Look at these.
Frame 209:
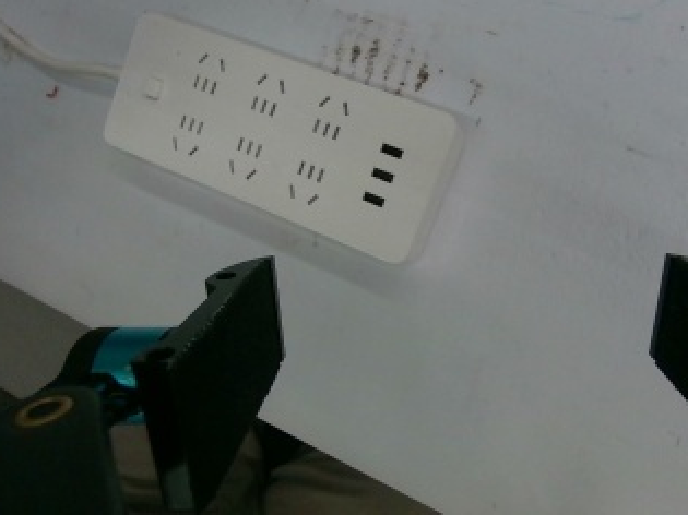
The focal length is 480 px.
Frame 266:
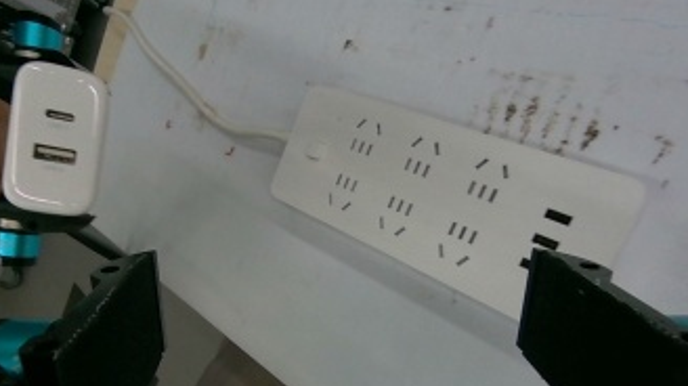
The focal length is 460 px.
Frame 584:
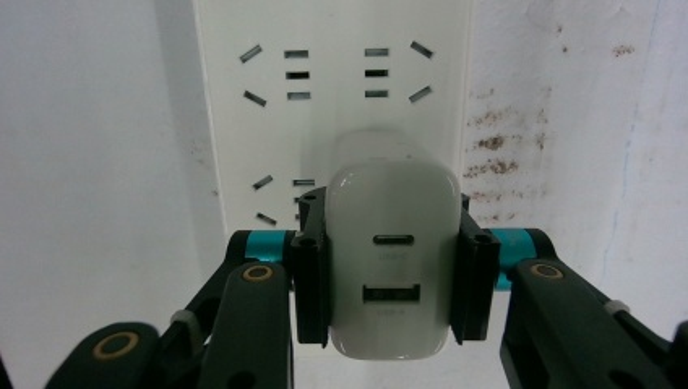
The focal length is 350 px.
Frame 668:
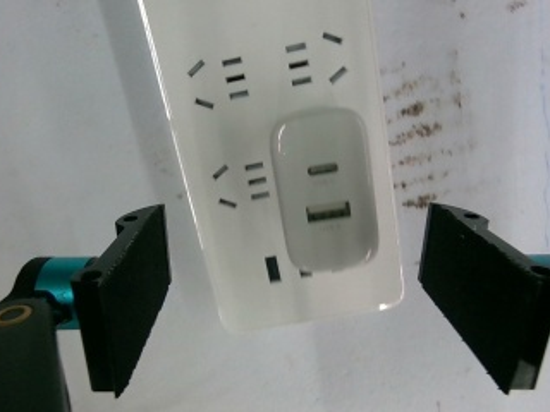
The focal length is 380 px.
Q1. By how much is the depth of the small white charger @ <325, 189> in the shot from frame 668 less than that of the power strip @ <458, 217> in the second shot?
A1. 0.104 metres.

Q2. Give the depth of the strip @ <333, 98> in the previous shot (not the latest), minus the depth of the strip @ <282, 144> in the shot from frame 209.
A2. -0.157 metres.

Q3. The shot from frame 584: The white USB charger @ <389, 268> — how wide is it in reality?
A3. Roughly 0.030 metres.

